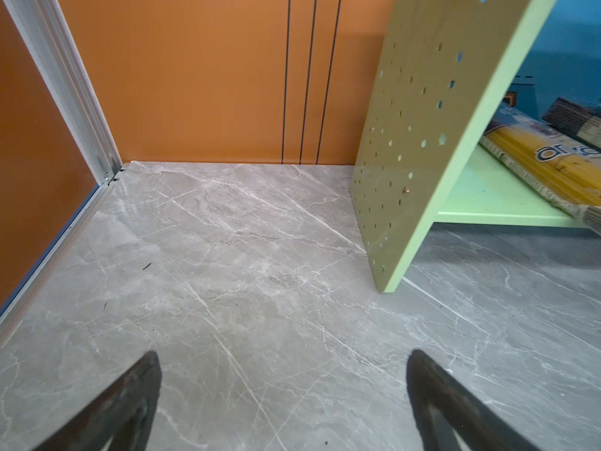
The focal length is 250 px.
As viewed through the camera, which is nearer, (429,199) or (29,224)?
(429,199)

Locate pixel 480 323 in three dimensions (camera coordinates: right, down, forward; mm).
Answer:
(201, 103, 298)

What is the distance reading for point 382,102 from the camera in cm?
30.8

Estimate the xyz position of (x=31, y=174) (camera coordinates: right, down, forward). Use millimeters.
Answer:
(-372, -66, 324)

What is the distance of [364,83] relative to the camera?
44.4 cm

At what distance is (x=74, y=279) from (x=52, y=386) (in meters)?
0.112

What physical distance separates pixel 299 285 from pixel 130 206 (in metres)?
0.282

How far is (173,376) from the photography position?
0.228 metres

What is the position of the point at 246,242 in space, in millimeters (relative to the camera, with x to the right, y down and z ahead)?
(-76, 22, 347)

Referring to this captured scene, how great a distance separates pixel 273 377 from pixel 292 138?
1.278 ft

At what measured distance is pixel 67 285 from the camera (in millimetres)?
275

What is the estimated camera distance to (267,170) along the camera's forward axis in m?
0.474

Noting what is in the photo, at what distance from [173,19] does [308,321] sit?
43.4 cm

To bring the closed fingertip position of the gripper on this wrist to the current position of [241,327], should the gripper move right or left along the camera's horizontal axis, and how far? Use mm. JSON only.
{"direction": "left", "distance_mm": 56}

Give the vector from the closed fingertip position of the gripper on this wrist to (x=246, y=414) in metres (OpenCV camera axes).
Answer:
(-0.039, 0.101, 0.121)

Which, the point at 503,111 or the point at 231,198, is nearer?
the point at 503,111

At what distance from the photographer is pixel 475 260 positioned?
364 millimetres

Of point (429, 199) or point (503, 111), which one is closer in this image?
point (429, 199)

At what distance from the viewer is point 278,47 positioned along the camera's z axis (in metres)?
0.393

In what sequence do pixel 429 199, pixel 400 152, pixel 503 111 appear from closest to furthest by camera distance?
pixel 429 199 → pixel 400 152 → pixel 503 111

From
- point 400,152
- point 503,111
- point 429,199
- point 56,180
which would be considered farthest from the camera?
point 56,180

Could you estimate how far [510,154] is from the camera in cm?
27.9

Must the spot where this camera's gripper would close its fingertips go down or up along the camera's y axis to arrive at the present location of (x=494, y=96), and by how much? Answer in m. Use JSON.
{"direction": "up", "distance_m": 0.122}

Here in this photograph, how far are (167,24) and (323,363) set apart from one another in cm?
47.2

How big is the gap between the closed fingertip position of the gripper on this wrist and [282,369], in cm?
16.9

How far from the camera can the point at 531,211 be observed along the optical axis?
0.234m

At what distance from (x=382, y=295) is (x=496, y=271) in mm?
169
